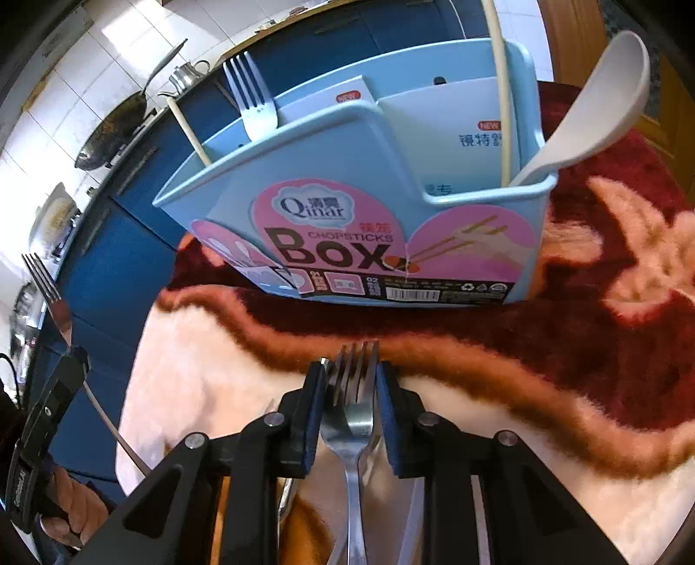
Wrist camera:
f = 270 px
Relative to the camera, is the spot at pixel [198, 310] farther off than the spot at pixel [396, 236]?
yes
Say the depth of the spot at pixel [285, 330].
16.7 centimeters
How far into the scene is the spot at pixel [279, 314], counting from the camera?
17.7 centimeters
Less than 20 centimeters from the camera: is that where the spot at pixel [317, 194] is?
yes
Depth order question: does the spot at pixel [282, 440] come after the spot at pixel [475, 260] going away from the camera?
no
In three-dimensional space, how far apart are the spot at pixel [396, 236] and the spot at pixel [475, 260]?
3.3 centimeters
